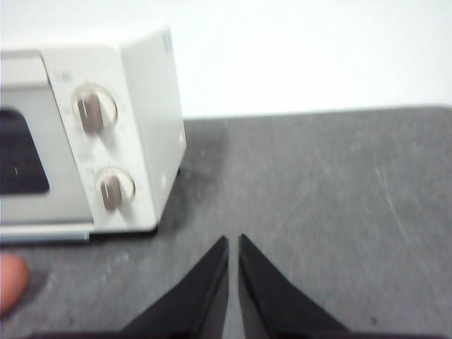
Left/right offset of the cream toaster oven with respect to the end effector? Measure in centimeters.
The lateral shift required before the jaws line up with the cream toaster oven is 12.2 centimetres to the left.

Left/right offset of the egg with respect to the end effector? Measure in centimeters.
The lateral shift required before the jaws line up with the egg is 19.4 centimetres to the left.

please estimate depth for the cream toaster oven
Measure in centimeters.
From the viewpoint of this photo, the cream toaster oven is 28.2 centimetres away.

